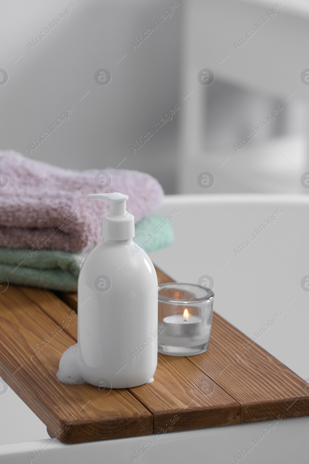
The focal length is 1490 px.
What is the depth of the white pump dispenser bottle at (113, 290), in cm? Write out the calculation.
Edge pixels: (117, 192), (116, 388)
Actual size: about 17.8 cm
Size in pixels = sqrt((117 - 116)^2 + (388 - 192)^2) = 196 px
Distance = focal length * actual size / size in pixels = 1490 * 17.8 / 196 = 135.3 cm
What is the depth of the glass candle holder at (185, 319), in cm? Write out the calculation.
Edge pixels: (185, 283), (185, 356)
Actual size: about 7.0 cm
Size in pixels = 356 - 283 = 73 px
Distance = focal length * actual size / size in pixels = 1490 * 7.0 / 73 = 142.9 cm
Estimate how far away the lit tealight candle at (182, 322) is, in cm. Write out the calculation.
Edge pixels: (162, 320), (201, 320)
Actual size: about 3.7 cm
Size in pixels = 201 - 162 = 39 px
Distance = focal length * actual size / size in pixels = 1490 * 3.7 / 39 = 141.4 cm
